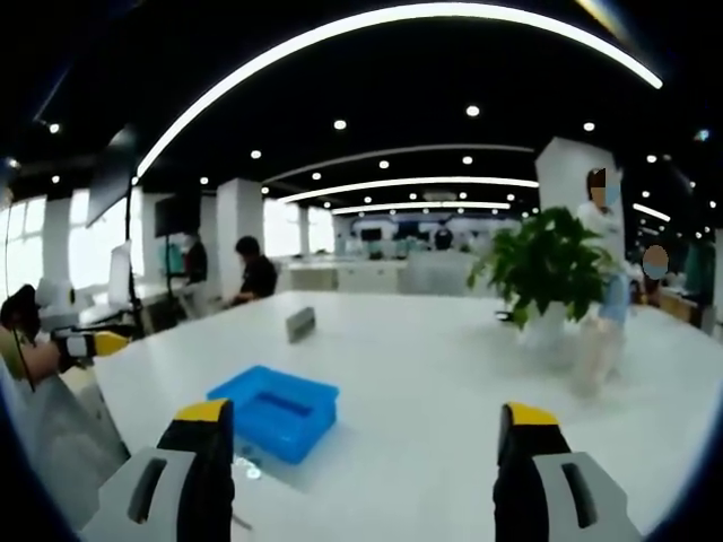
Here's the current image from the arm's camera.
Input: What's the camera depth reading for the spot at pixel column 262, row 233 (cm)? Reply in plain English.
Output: In camera coordinates, the spot at pixel column 262, row 233 has a depth of 411.1 centimetres.
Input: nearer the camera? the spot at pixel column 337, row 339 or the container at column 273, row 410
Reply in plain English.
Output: Measured from the camera, the closer of the spot at pixel column 337, row 339 and the container at column 273, row 410 is the container at column 273, row 410.
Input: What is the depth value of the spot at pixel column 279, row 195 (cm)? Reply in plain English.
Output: Judging by eye, the spot at pixel column 279, row 195 is 495.4 centimetres from the camera.
